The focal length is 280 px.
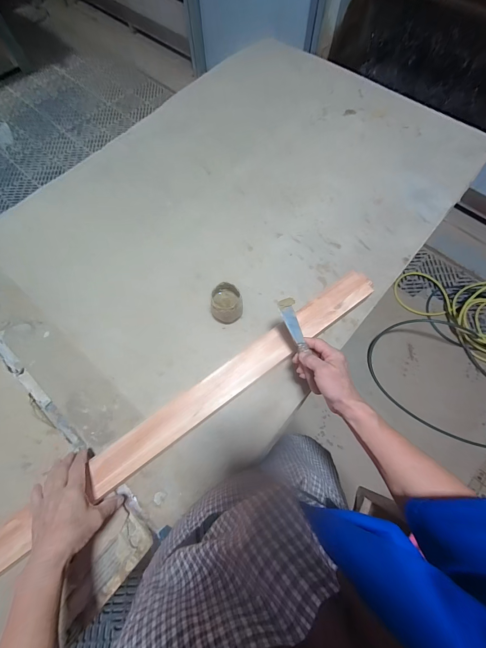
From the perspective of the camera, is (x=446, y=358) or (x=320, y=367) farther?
(x=446, y=358)

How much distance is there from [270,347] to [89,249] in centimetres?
47.4

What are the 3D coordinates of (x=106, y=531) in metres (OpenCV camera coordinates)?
(-0.224, 0.341, 0.452)

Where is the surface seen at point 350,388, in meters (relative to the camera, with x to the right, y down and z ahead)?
(0.153, 0.091, 0.392)

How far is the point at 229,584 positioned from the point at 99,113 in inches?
111.33

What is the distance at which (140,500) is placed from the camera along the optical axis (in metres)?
0.465

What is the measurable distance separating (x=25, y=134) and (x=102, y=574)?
2764 millimetres

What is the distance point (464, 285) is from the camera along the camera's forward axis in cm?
144.5

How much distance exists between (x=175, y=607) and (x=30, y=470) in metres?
0.427

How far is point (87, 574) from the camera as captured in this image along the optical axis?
434mm

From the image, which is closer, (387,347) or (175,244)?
(175,244)

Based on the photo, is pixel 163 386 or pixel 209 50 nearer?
pixel 163 386

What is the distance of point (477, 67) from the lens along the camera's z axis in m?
1.383

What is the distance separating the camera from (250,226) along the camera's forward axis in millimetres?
668

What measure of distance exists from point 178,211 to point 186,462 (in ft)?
1.875

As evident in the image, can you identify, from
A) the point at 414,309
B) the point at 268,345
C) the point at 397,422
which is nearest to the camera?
the point at 268,345

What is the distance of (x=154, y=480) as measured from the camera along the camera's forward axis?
0.476 meters

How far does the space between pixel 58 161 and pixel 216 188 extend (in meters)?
1.901

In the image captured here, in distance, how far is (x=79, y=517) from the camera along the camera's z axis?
0.369 meters

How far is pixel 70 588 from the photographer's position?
418 mm

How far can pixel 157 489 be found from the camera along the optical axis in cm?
47.1

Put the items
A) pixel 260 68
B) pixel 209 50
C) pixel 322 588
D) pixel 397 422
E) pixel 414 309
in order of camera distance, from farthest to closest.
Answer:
pixel 209 50 > pixel 414 309 > pixel 397 422 > pixel 260 68 > pixel 322 588

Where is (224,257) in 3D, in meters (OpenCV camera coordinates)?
(-0.042, -0.154, 0.640)
